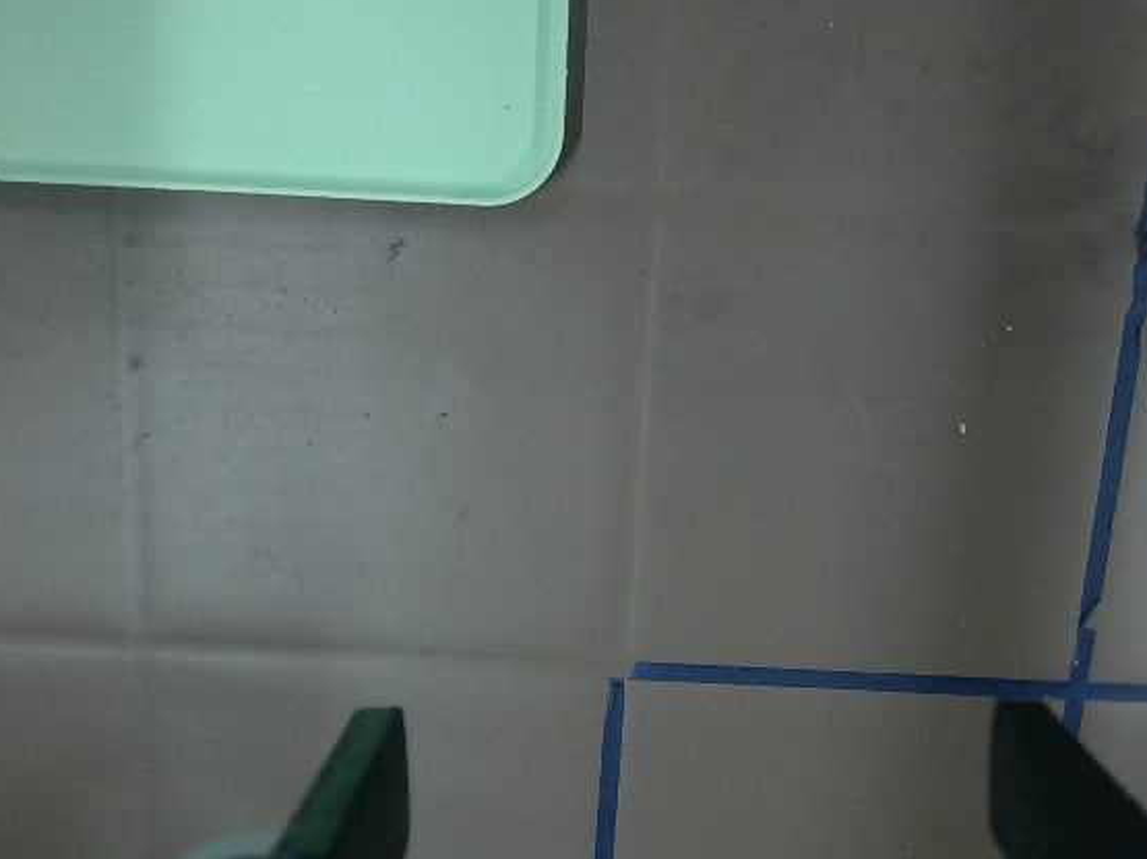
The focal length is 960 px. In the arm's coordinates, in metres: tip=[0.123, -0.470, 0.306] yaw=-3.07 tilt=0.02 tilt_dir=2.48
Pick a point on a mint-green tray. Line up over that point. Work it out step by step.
Mint-green tray: at (339, 40)
Spot straight below the gripper: (644, 429)
Offset right in the picture ≈ -0.133 m
Offset up in the picture ≈ 0.183 m
Picture right, in the arm's axes = (cos(yaw), sin(yaw)) = (cos(-3.07), sin(-3.07)) = (-0.997, -0.072)
Picture up, in the arm's axes = (-sin(yaw), cos(yaw)) = (0.072, -0.997)
Move = offset right · picture right + offset up · picture up = -0.133 · (-0.997, -0.072) + 0.183 · (0.072, -0.997) = (0.146, -0.173) m
New position = tip + move = (0.123, -0.470) + (0.146, -0.173) = (0.269, -0.643) m
Length of the move = √(0.146² + (-0.173)²) = 0.226 m
Lined up to begin with (within 0.02 m)? 0.226 ≥ 0.02, so no
